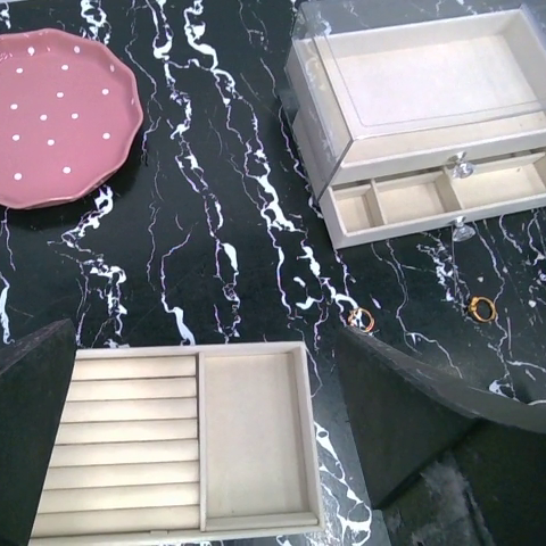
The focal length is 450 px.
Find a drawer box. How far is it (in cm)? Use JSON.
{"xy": [396, 99], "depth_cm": 33.7}
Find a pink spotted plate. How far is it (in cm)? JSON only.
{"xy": [34, 114], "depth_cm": 42.0}
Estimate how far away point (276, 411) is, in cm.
34.9
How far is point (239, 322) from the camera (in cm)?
37.5
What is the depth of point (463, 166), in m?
0.37
